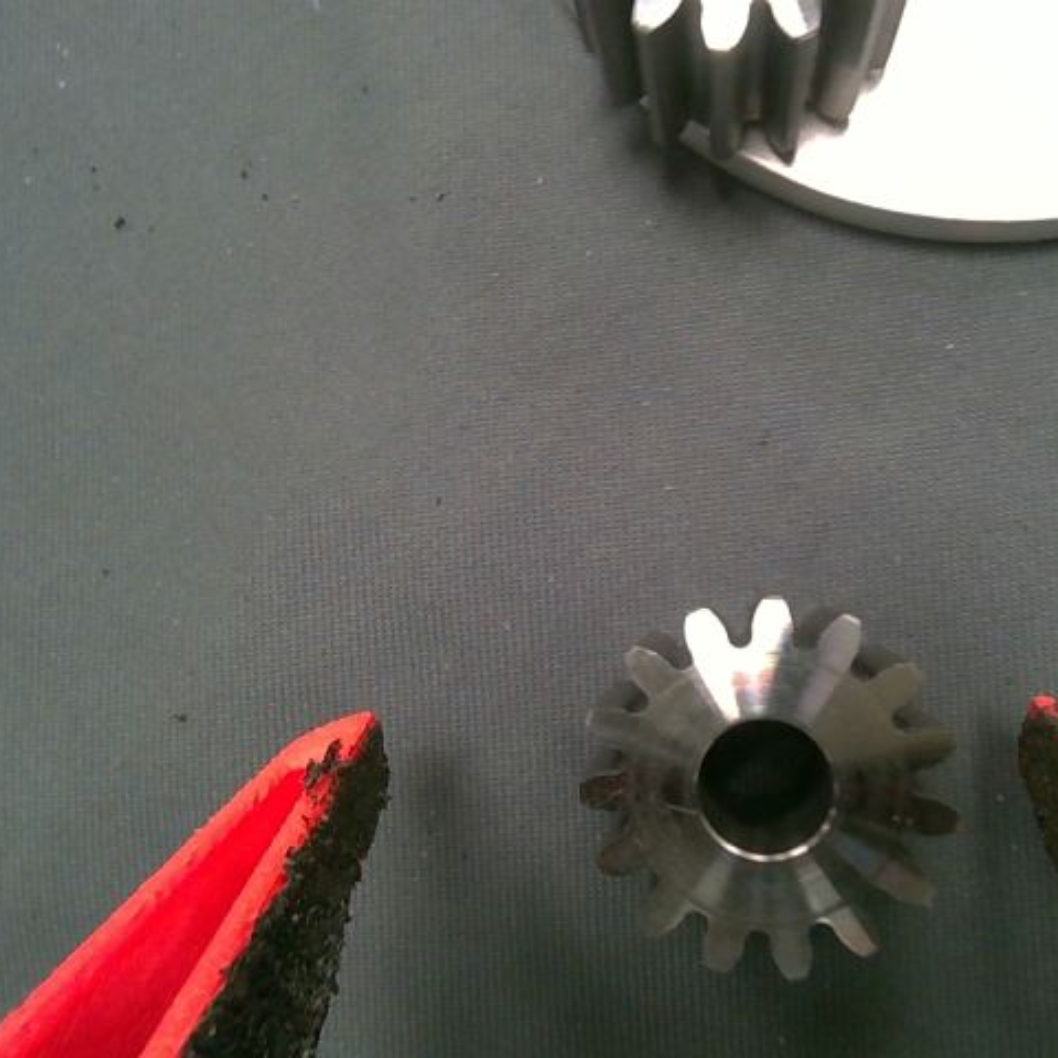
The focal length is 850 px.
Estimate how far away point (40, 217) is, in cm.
12.7
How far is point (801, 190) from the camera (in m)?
0.113
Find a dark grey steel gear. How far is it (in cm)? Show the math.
Position in the image: (746, 816)
Edge pixels: (602, 770), (946, 805)
Apparent size = √((946 − 602)² + (805 − 770)²) = 346 px
Physical size ≈ 3.7 cm
Distance = focal length × physical size / apparent size = 850 × 3.7 / 346 = 9.1 cm
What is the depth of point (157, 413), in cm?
12.4
